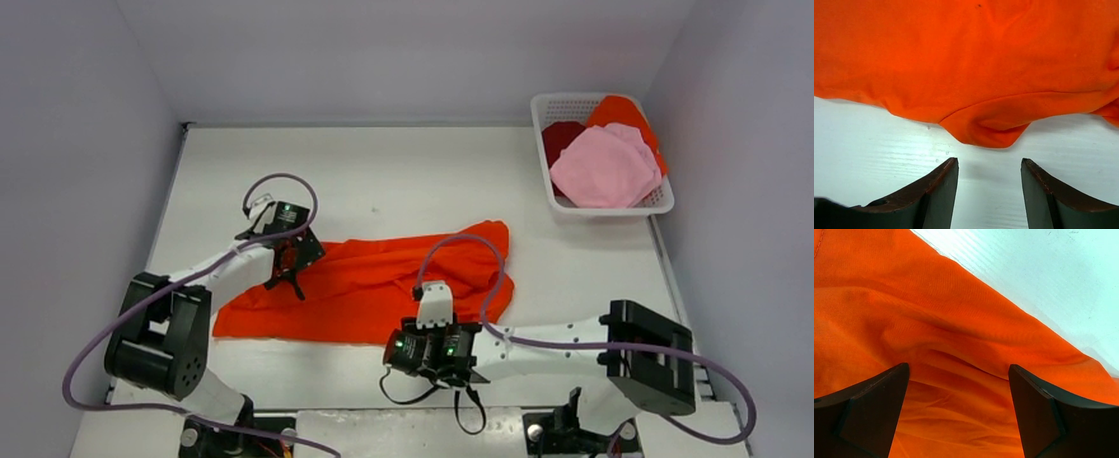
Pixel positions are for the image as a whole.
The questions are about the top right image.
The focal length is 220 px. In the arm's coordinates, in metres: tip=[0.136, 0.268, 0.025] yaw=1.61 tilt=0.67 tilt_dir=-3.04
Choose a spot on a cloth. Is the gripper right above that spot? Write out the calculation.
Cloth: at (980, 56)
Spot straight below the gripper: (991, 152)
Error right in the image ≈ -0.006 m
Error up in the image ≈ 0.071 m
Image right, in the arm's axes = (cos(yaw), sin(yaw)) = (cos(1.61), sin(1.61)) = (-0.039, 0.999)
Image up, in the arm's axes = (-sin(yaw), cos(yaw)) = (-0.999, -0.039)
Move = error right × image right + error up × image up = -0.006 × (-0.039, 0.999) + 0.071 × (-0.999, -0.039) = (-0.071, -0.009) m
New position = tip + move = (0.136, 0.268) + (-0.071, -0.009) = (0.065, 0.259) m
Distance to move = √((-0.071)² + (-0.009)²) = 0.072 m
Lined up (within 0.02 m)? 0.072 ≥ 0.02, so no
